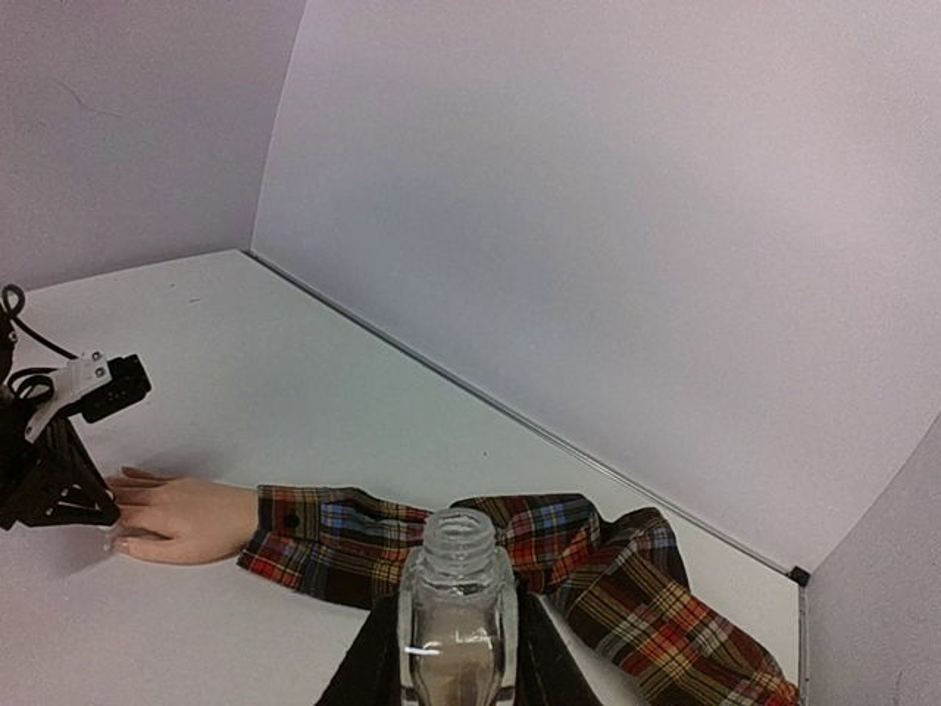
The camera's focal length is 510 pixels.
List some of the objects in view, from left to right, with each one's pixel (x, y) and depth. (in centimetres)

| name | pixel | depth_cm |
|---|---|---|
| mannequin hand | [180, 521] | 35.0 |
| plaid shirt sleeve | [621, 586] | 38.3 |

